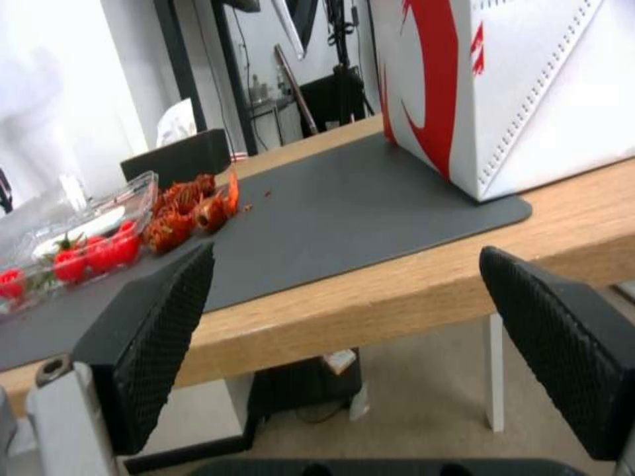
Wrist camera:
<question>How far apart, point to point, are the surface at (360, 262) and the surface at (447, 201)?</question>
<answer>8.8cm</answer>
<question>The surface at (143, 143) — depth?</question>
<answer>85.1cm</answer>
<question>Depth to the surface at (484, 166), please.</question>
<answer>21.8cm</answer>
